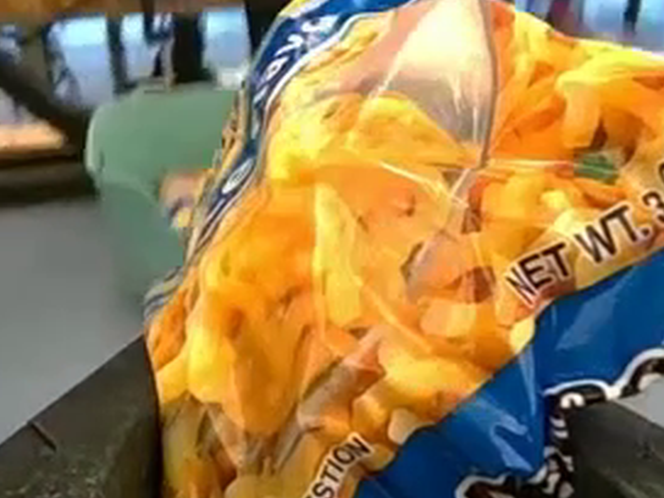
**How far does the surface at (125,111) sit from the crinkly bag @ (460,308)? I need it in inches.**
16.6

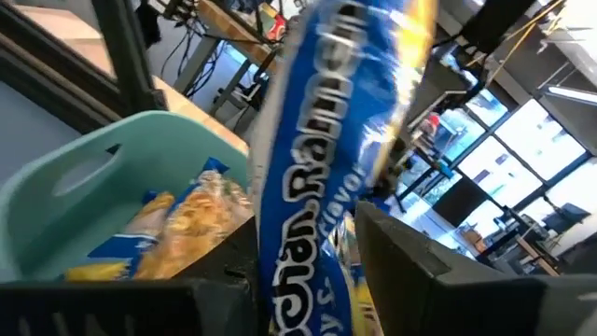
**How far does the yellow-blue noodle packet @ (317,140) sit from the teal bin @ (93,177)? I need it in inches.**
5.4

